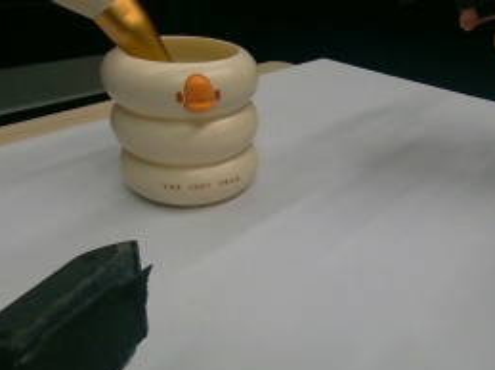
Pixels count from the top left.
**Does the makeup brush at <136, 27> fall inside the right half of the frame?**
no

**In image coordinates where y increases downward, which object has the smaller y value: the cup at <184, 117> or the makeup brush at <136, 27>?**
the makeup brush

